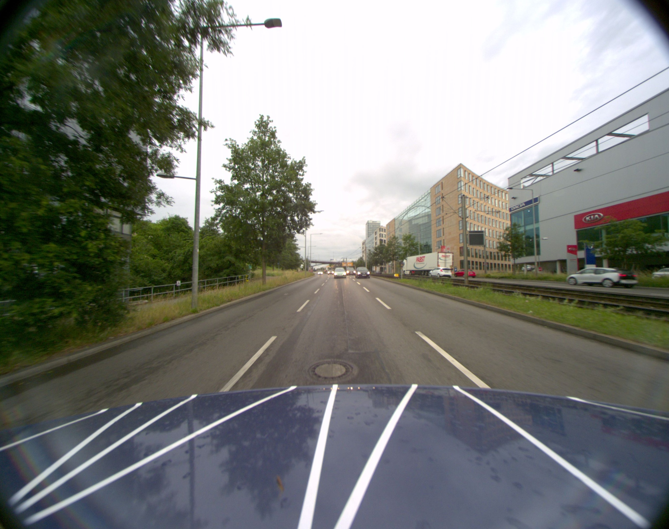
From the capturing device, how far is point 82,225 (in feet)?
14.9

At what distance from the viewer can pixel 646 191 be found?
25838 mm

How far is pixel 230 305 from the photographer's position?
1024 centimetres

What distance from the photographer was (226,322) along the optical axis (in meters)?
7.55

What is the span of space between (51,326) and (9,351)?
0.68 meters

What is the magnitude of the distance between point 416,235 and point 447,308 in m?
63.0

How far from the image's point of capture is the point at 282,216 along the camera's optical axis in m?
18.1

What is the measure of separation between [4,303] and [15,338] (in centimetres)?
61

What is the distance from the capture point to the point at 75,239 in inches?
173

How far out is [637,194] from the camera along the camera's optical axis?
2666 centimetres

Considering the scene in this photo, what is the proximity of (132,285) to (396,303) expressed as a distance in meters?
8.88

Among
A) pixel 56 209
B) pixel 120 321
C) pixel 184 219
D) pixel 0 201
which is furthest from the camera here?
pixel 184 219

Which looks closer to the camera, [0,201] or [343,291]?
[0,201]

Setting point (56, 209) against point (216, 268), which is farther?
point (216, 268)

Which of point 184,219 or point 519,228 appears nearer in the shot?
point 519,228

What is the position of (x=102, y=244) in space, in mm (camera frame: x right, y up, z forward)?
(-4759, 452, 4797)

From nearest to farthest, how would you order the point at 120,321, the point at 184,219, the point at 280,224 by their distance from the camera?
the point at 120,321
the point at 280,224
the point at 184,219

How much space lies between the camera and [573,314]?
6.47 metres

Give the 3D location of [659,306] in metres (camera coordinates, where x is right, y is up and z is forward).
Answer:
(11.62, -1.42, 8.42)

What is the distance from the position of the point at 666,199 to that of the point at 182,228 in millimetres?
68953

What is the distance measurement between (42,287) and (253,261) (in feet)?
96.3

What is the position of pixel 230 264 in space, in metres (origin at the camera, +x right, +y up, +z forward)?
(-14.36, 0.29, 32.06)

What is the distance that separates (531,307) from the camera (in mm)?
7631
